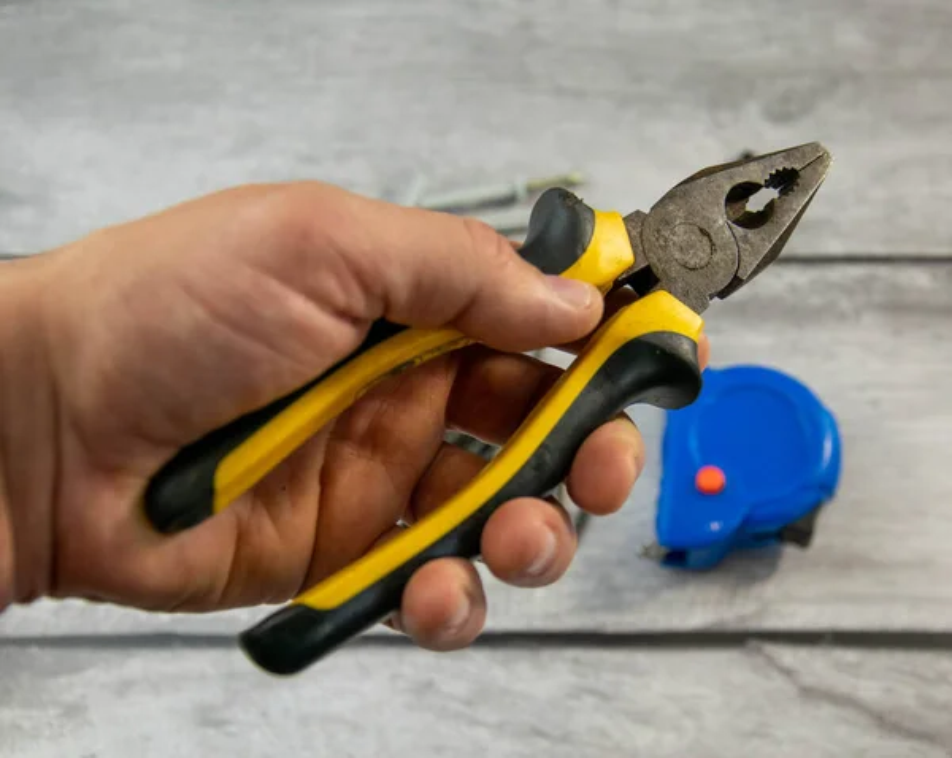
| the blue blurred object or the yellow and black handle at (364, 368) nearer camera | the yellow and black handle |
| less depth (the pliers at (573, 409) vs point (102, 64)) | the pliers at (573, 409) |
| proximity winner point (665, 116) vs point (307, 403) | point (307, 403) |
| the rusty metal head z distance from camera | 347 millimetres |
